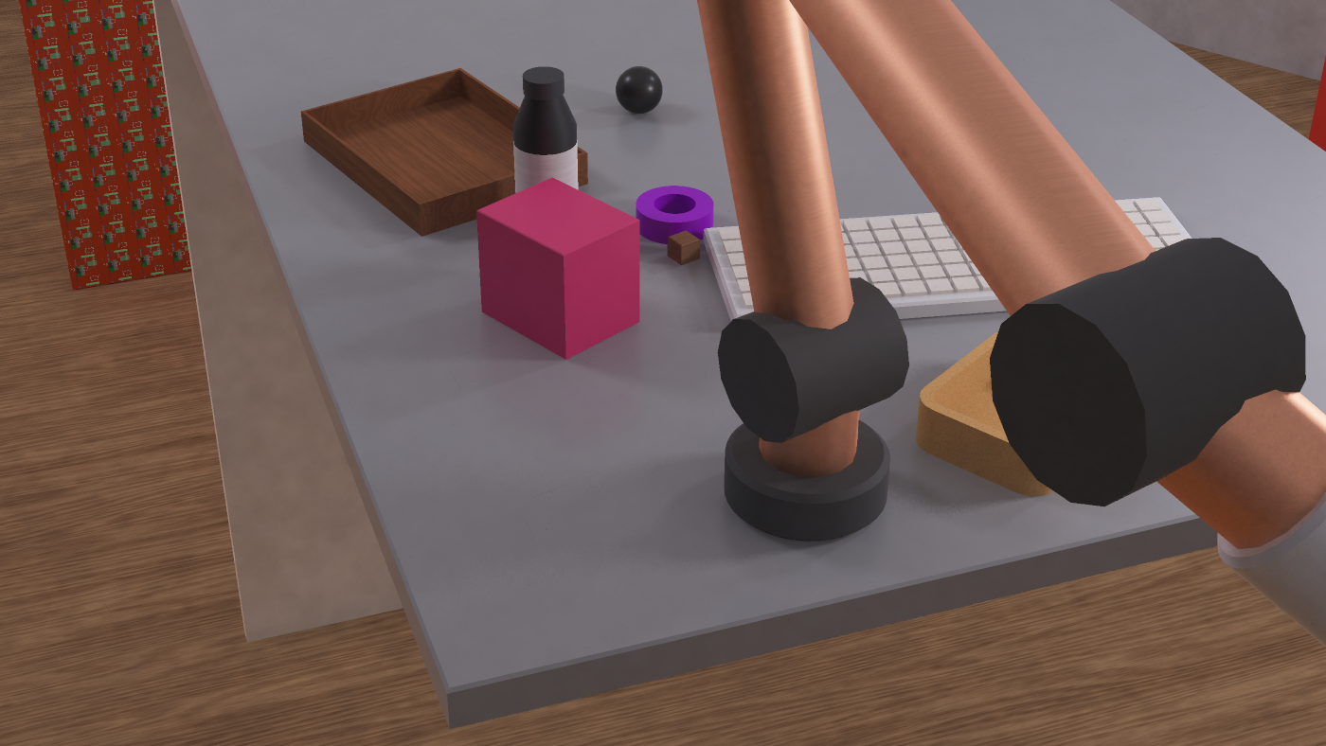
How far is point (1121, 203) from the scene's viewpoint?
1483 millimetres

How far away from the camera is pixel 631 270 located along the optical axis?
4.382ft

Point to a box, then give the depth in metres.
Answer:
(559, 267), 1.287 metres

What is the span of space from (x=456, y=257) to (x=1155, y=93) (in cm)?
65.1

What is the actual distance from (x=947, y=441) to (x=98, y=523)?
1.755m

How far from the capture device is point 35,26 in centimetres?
295.7

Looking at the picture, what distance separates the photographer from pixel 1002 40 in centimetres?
178.4

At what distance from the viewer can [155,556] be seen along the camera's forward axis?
8.606 feet

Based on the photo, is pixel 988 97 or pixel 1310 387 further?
pixel 1310 387

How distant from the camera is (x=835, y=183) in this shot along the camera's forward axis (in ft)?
5.068

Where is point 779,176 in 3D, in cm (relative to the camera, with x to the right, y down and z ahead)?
(6.5, -10.9, 108.1)

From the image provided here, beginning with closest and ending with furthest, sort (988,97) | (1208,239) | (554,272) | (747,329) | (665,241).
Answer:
(1208,239) < (988,97) < (747,329) < (554,272) < (665,241)

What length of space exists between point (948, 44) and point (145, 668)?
1.863m

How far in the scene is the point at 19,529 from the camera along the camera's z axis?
2.670 metres

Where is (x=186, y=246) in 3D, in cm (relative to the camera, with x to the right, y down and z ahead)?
(-79.3, -21.0, 323.3)

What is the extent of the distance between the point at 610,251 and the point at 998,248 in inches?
23.34

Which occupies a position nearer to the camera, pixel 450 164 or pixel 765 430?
pixel 765 430

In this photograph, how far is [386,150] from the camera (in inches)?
62.24

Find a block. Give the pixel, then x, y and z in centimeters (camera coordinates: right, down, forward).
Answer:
(683,247), at (1.5, -9.2, 142.5)
